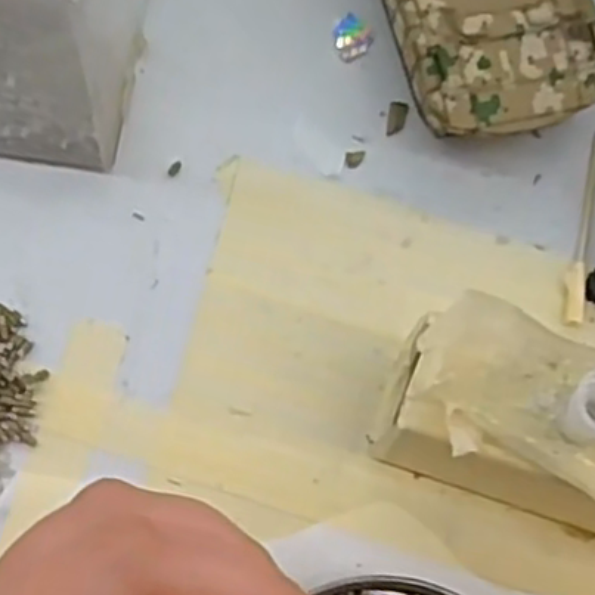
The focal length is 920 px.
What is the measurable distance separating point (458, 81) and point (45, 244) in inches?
4.62

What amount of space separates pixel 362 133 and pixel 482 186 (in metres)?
0.037

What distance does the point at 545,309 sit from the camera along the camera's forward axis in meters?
0.252

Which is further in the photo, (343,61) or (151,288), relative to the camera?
(343,61)

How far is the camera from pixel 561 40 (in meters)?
0.259

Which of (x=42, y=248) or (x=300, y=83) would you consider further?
(x=300, y=83)

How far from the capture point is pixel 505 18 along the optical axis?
0.851 feet

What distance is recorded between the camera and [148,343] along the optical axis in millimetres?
242

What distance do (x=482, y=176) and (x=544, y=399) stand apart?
0.269 ft

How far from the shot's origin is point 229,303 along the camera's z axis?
9.78 inches

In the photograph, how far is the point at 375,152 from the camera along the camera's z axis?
26.9 cm

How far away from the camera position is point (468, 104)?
252 mm

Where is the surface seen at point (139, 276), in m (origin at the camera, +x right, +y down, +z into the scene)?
(-0.043, -0.005, 0.249)

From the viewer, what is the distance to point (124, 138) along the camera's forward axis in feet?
0.866

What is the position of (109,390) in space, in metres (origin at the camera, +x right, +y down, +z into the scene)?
(-0.049, 0.024, 0.235)

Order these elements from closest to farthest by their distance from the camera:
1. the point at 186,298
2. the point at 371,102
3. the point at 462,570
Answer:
the point at 462,570 < the point at 186,298 < the point at 371,102

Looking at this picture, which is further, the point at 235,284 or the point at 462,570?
the point at 235,284

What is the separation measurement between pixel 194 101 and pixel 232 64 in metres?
0.017

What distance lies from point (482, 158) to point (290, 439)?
0.320ft

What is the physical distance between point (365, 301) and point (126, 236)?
0.068 m

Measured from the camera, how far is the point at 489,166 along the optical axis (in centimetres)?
27.0

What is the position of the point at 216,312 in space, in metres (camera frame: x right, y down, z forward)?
(-0.022, 0.004, 0.247)

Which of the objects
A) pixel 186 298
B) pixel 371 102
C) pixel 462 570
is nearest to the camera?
pixel 462 570
